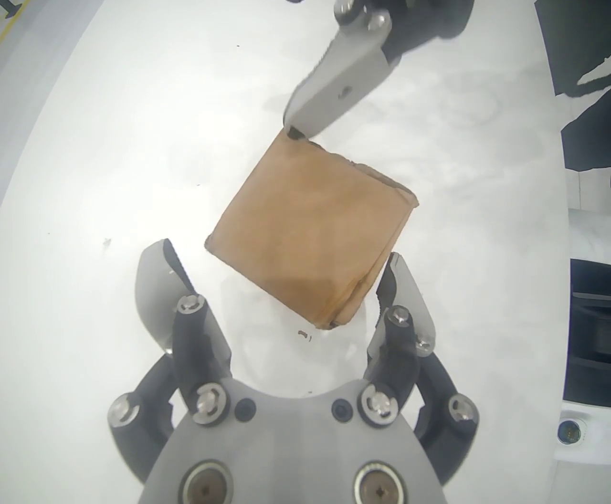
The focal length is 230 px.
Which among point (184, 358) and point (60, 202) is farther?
point (60, 202)

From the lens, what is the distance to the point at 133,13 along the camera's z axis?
0.279 metres

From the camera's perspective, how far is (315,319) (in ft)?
0.352

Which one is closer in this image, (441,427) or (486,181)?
(441,427)

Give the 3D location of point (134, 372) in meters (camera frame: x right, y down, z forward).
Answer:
(-0.144, 0.107, 0.194)

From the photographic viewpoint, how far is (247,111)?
23.0 centimetres

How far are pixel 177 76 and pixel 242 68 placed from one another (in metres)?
0.078

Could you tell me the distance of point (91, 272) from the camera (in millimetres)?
216

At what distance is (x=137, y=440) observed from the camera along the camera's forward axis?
6.1 centimetres

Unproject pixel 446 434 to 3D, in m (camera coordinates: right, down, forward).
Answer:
(0.045, 0.055, 0.064)

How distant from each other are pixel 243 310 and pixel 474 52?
1.140 ft

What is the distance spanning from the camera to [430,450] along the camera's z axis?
0.203 ft

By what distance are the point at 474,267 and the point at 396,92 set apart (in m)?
0.178

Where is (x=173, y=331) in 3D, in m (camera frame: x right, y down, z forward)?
(-0.042, 0.027, 0.076)

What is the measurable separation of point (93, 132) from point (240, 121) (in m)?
0.179

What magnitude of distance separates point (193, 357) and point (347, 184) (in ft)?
0.319

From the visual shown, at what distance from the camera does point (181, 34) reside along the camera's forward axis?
26.1 centimetres

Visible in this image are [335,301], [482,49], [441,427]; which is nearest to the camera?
[441,427]

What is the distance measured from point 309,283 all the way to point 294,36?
28.8cm

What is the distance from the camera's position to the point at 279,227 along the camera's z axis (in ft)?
0.373

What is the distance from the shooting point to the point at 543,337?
0.164 m

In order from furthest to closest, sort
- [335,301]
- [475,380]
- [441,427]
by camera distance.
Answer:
[475,380]
[335,301]
[441,427]

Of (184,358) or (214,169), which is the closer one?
(184,358)
